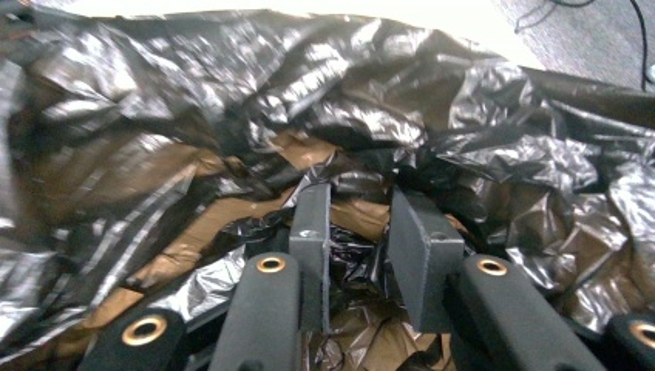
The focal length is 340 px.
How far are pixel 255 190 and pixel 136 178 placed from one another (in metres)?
0.029

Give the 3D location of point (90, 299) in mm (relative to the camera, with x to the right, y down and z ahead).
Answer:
(-60, 29, 85)

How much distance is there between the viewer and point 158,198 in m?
0.087

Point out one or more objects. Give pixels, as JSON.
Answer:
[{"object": "bag", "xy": [232, 116]}]

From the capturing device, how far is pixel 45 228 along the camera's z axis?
7.2cm

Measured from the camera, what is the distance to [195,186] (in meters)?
0.091

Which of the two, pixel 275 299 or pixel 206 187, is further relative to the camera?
pixel 206 187

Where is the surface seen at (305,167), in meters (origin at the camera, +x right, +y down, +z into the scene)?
(-0.005, -0.004, 0.083)

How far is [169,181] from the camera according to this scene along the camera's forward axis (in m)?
0.086

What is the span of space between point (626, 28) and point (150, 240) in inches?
75.15

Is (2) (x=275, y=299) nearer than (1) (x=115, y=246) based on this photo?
Yes

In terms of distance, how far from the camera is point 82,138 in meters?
0.070

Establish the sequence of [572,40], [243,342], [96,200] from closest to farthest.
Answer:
1. [243,342]
2. [96,200]
3. [572,40]

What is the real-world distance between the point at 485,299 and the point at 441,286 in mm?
17

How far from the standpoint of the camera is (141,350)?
0.049 metres

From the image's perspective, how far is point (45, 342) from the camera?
0.265 feet

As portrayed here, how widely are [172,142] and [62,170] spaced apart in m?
0.023

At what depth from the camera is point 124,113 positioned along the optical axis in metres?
0.070
